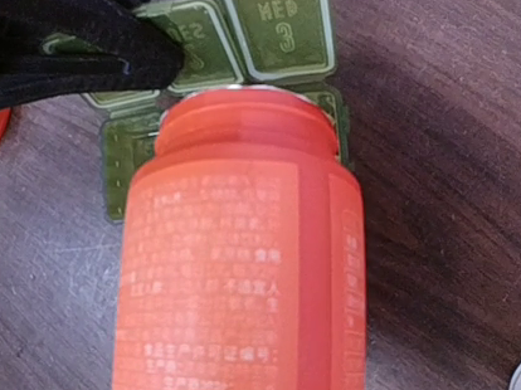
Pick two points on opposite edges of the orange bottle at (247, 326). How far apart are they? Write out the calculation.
Physical span ≈ 4.6 cm
Edges: (117, 322), (363, 330)
Apparent span = √((363 - 117)² + (330 - 322)²) = 246 px
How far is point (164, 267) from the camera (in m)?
0.072
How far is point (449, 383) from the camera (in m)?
0.137
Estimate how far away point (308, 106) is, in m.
0.086
